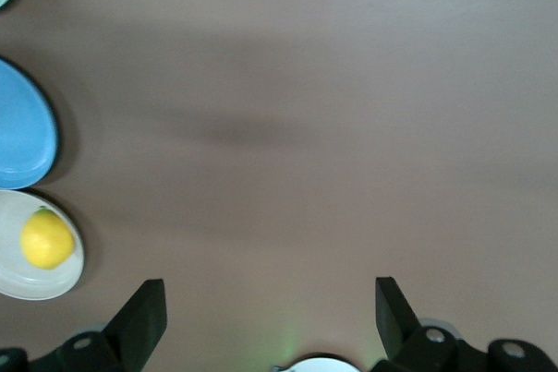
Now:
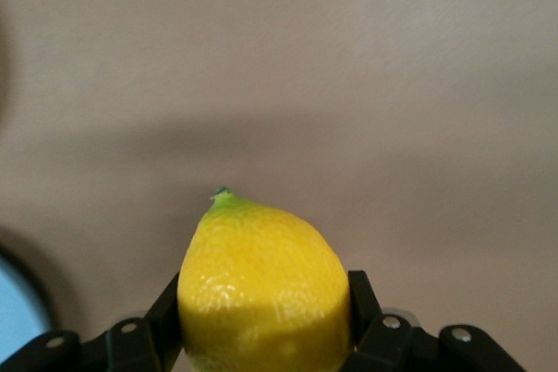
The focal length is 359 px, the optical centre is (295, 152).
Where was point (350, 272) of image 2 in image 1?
on the gripper
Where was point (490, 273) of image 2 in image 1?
[301, 167]
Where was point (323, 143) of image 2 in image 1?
[222, 66]
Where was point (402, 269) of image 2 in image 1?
[253, 151]
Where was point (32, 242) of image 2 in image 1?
[44, 78]
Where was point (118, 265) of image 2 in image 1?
[92, 105]
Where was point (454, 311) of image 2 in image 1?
[277, 183]
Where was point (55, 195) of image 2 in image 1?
[62, 53]
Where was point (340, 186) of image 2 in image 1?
[227, 93]
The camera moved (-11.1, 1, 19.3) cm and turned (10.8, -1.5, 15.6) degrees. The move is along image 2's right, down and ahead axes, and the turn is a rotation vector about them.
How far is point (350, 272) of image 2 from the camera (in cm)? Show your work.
In image 1: it moves with the camera, so can't triangulate
Estimated depth ~ 14.9 cm
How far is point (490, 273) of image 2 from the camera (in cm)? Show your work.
In image 1: (301, 167)
Lens distortion: small
Corrected for the turn = (301, 167) rotated by (-10.8, 1.5, -15.6) degrees = (324, 232)
Shift in x = 324 - 490 = -166 px
Pixels from centre = 324 - 295 = 29 px
Depth = (focal length * move right - pixels from centre * move ahead) / shift = (359 * (-11.1) - 29 * 19.3) / (-166) = (-3984.9 - 559.7) / (-166) = -4544.6 / (-166) = 27.4 cm
